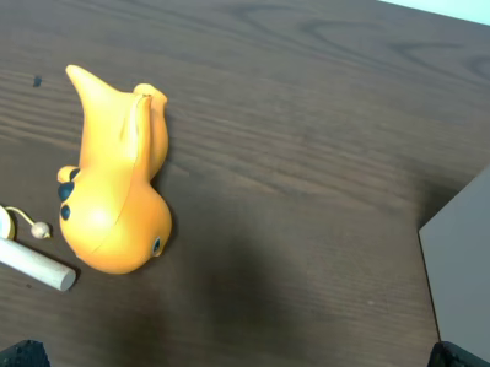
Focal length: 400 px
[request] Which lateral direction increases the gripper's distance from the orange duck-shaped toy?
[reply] Right.
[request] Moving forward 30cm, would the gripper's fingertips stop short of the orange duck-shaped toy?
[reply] No.
